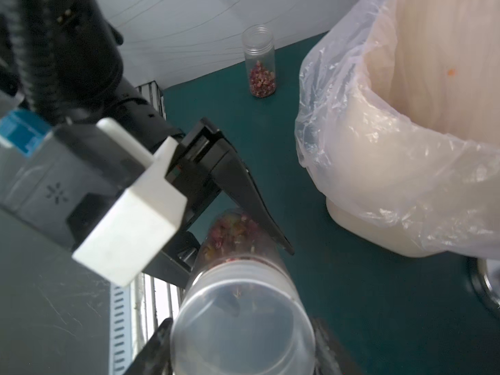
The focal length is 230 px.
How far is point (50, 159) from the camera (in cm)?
6.4
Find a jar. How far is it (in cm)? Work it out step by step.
Position in the image: (258, 36)
Edges: (245, 63), (274, 59)
Apparent size = sqrt((274 - 245)**2 + (63 - 59)**2) = 29 px
True size ~ 6.3 cm
Distance = focal length * true size / apparent size = 230 * 6.3 / 29 = 50.0 cm
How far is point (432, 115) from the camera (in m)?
0.339
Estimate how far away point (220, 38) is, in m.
0.581
